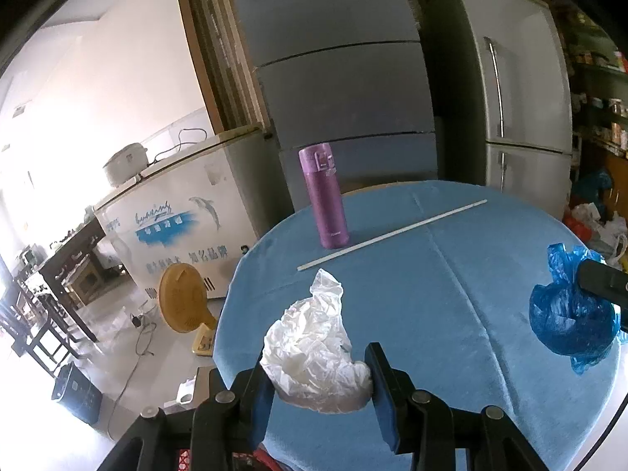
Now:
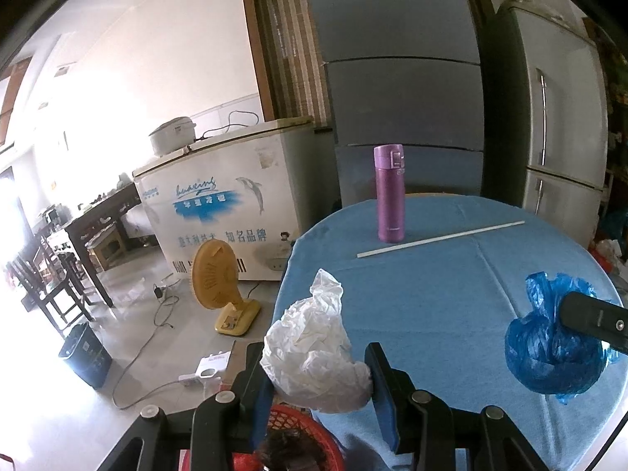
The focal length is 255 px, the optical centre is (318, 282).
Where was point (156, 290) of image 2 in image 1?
[134, 319]
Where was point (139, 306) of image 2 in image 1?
[123, 336]
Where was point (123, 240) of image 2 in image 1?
[99, 272]
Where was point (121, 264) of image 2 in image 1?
[101, 296]
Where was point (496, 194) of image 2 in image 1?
[456, 175]
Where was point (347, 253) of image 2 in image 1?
[291, 266]
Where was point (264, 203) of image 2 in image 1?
[220, 220]
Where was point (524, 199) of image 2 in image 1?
[488, 175]
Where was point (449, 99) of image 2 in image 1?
[391, 83]
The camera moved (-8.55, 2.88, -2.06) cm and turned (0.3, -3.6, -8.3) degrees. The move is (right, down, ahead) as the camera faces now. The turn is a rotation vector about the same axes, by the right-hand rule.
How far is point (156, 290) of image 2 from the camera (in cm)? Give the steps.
Same point in image 1: (134, 319)
Lens distortion: too large to triangulate
Depth ~ 154.9 cm
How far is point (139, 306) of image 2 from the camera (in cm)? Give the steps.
Same point in image 1: (123, 336)
Lens distortion: too large to triangulate
Depth ~ 156.8 cm
